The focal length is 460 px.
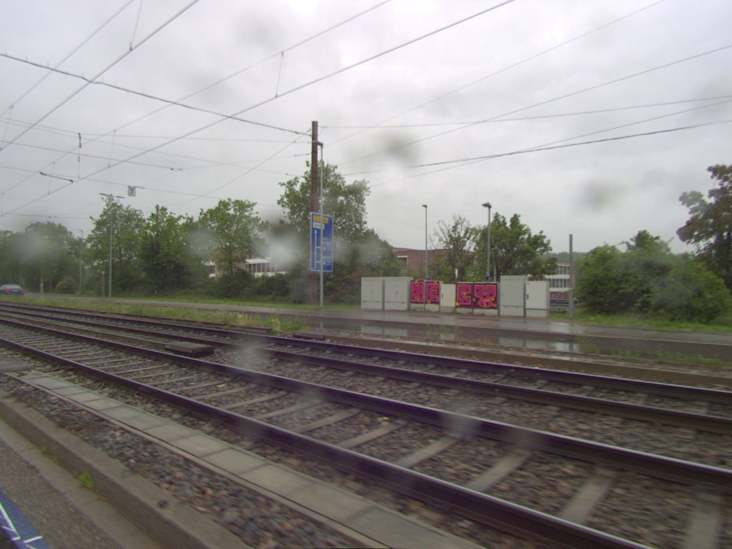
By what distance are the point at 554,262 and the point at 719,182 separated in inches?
435

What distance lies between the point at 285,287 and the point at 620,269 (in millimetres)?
34299

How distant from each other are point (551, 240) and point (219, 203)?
34.7m

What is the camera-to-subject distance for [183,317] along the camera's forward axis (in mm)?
17142

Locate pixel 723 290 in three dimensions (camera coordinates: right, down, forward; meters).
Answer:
(12.30, 0.54, 15.97)

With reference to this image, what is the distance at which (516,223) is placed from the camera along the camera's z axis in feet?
122

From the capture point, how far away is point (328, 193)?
150ft

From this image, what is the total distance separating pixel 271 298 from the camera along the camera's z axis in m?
46.6

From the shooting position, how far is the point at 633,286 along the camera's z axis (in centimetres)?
1713

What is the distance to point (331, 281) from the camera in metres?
45.0

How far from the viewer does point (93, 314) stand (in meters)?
22.1

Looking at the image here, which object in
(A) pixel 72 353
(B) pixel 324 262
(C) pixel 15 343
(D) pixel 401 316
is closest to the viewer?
(A) pixel 72 353

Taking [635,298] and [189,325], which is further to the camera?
[635,298]

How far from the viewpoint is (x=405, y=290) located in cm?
2236

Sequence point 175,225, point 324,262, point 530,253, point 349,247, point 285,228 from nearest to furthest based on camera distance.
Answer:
point 324,262 < point 530,253 < point 349,247 < point 285,228 < point 175,225

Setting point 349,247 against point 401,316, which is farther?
point 349,247

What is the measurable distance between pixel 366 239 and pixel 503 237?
2251 centimetres

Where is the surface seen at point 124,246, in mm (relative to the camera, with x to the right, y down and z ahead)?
(-32332, -3645, 60388)

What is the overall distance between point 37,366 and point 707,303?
1906 cm

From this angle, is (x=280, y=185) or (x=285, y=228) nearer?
(x=280, y=185)

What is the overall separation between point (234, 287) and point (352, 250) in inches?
593

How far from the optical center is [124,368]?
2006 centimetres

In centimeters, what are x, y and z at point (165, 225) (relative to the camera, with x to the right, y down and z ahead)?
(-2548, -601, 5744)
